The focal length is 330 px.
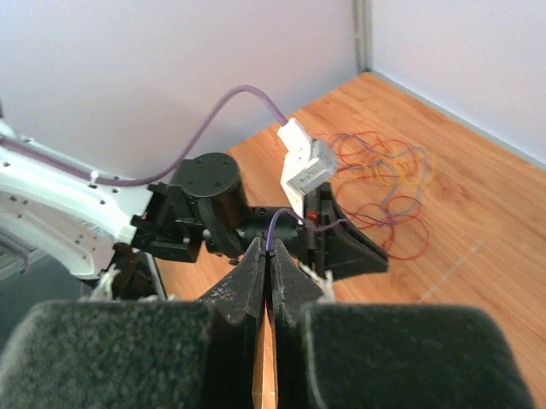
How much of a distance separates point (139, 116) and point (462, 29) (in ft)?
2.257

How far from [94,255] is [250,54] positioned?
554mm

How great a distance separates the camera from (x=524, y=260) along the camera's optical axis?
0.508 metres

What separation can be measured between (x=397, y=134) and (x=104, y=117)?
25.51 inches

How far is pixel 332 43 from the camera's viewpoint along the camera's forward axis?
2.813 feet

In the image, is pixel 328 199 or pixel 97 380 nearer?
pixel 97 380

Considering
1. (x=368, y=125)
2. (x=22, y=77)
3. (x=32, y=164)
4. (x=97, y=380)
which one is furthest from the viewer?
(x=368, y=125)

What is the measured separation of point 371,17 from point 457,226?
0.576m

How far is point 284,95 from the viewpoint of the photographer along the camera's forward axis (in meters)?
0.889

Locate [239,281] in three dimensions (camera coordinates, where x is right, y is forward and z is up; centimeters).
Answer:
(-0.9, 9.6, -2.3)

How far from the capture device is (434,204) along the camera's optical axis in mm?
609

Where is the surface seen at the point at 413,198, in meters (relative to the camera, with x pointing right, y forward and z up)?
(0.271, 0.627, 0.006)

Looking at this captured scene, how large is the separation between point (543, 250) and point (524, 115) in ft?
0.832

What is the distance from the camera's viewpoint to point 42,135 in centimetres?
68.4

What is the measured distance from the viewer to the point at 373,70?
935 millimetres

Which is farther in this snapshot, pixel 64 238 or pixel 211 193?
pixel 64 238

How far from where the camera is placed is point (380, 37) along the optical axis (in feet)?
2.750

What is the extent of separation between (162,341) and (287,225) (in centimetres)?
31.3

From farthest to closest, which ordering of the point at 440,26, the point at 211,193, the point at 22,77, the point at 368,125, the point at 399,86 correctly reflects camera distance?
the point at 399,86 > the point at 368,125 > the point at 440,26 > the point at 22,77 > the point at 211,193

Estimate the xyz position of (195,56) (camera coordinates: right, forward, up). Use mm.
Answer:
(-164, 726, 321)

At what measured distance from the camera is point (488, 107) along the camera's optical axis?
660mm

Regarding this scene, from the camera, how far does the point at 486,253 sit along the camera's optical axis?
530 mm

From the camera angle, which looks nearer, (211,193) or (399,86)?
(211,193)
